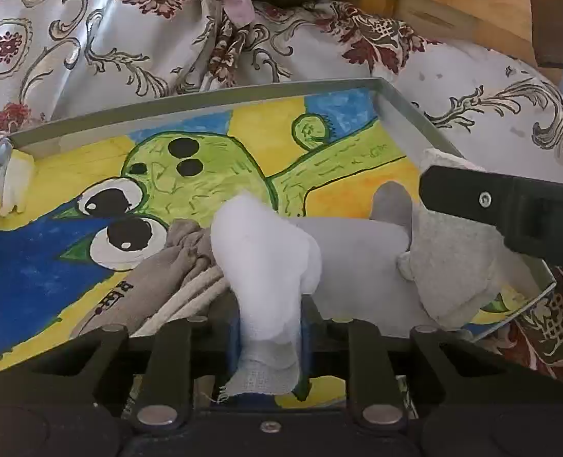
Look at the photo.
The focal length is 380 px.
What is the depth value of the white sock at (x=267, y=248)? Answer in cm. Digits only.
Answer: 14.0
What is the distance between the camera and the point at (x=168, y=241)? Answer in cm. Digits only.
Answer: 19.8
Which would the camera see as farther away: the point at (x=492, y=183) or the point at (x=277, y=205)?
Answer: point at (x=277, y=205)
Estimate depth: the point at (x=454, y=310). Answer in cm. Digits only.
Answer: 17.2
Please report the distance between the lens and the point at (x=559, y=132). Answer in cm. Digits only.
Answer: 23.4
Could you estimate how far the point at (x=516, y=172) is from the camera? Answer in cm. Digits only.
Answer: 26.0
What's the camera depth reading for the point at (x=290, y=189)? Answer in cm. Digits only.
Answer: 28.1
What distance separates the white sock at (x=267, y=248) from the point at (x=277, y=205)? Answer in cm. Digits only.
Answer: 13.3
